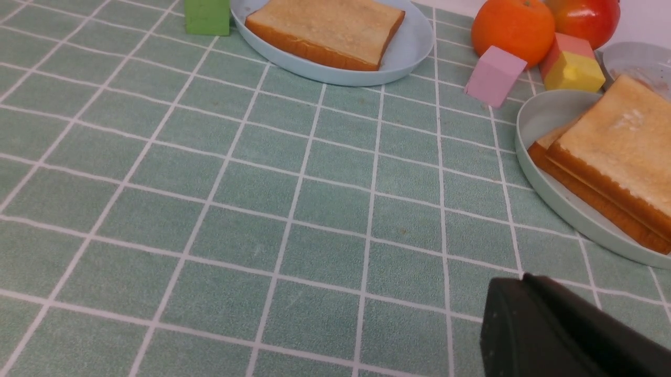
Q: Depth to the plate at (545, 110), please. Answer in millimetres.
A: 399 millimetres from the camera.
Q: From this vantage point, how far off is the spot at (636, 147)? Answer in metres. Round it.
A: Somewhere near 0.34 metres.
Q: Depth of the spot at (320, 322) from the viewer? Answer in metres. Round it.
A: The depth is 0.24 metres.
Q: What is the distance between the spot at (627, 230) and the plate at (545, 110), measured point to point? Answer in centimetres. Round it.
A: About 12 centimetres.
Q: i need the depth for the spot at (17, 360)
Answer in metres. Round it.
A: 0.20 metres from the camera.
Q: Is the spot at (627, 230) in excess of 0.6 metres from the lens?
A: no
